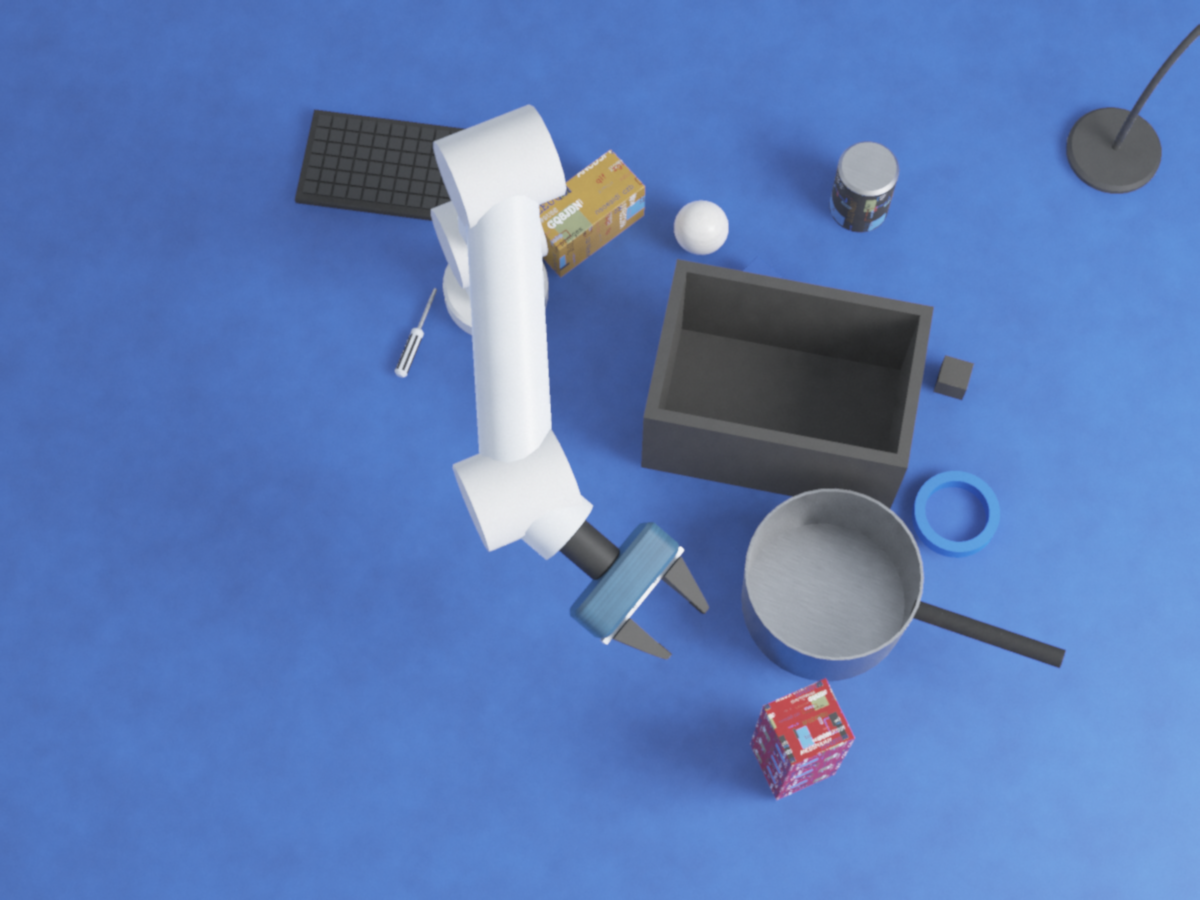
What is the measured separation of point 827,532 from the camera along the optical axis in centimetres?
241.2

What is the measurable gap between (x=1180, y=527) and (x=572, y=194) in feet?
2.725

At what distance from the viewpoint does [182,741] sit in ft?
7.656

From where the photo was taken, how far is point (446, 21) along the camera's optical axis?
2.655 m

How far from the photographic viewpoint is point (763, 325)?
2.442 m

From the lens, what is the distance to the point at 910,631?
2375mm

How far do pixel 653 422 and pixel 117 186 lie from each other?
2.585 ft

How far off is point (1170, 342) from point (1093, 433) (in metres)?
0.158

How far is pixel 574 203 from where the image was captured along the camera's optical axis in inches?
97.44

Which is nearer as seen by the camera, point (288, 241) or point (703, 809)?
point (703, 809)

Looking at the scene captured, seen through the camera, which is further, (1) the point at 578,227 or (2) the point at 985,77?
(2) the point at 985,77

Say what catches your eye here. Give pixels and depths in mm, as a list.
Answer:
- pot (846, 589): 2388 mm
- box (801, 739): 2127 mm

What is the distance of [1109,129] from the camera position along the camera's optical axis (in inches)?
101.49

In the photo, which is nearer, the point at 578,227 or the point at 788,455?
the point at 788,455

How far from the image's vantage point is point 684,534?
241.6 centimetres

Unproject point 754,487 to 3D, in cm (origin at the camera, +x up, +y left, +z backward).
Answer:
(-4.5, -18.4, -242.9)

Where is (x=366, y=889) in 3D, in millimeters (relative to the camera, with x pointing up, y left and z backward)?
(-492, 261, -2276)

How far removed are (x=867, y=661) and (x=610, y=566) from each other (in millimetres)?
366
